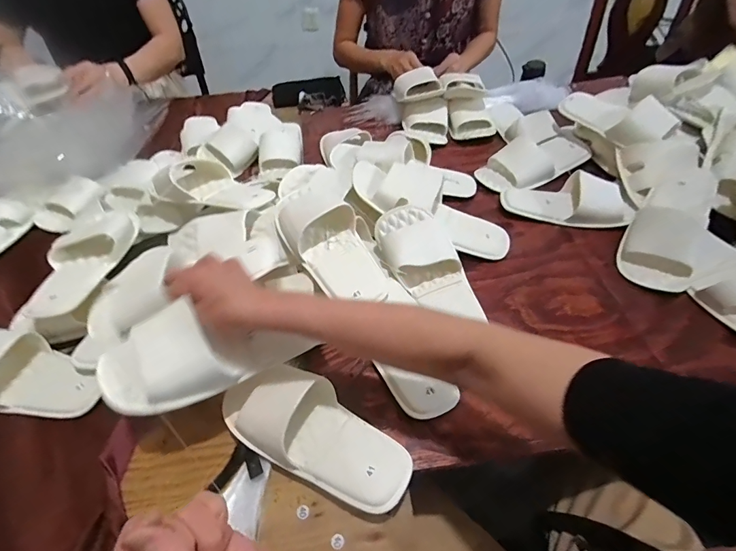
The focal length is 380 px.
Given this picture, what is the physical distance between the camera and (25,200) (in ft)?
2.409

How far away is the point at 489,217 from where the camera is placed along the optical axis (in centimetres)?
67.1

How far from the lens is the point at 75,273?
57.3 cm

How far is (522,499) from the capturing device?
0.698 meters

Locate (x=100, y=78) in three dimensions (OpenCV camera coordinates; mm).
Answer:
(-635, -465, 933)

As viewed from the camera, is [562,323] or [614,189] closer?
[562,323]

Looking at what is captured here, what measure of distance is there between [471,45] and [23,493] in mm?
1373

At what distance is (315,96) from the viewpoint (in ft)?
3.467

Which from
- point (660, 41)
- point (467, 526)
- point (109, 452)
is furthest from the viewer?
point (660, 41)

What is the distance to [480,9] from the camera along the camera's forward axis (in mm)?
1089

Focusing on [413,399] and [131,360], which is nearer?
[131,360]

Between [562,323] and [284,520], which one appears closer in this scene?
[284,520]

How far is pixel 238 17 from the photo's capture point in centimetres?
229.3

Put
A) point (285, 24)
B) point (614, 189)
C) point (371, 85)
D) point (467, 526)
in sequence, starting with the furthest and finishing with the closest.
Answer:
point (285, 24) > point (371, 85) > point (614, 189) > point (467, 526)

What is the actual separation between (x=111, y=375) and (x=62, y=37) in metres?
1.245

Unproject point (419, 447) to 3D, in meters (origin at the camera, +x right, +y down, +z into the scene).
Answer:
(0.058, 0.195, 0.422)

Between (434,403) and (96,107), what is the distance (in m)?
0.945

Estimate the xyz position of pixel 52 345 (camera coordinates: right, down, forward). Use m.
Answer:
(-0.443, 0.100, 0.531)

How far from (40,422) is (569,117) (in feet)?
3.306

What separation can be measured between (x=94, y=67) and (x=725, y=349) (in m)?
1.334

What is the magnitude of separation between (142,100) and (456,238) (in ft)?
3.253

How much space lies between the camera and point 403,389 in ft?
1.482

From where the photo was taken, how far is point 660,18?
4.973 feet
